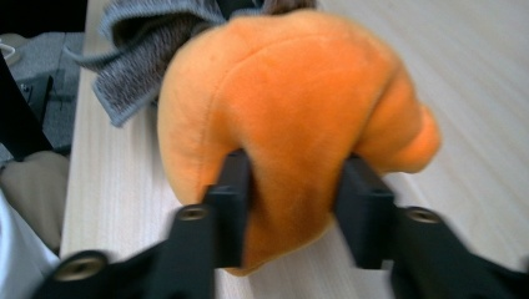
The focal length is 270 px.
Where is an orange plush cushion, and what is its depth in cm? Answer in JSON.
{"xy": [287, 87], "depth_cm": 8.3}
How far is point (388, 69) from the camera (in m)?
0.088
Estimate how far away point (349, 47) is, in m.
0.084
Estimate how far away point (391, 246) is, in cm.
7.3
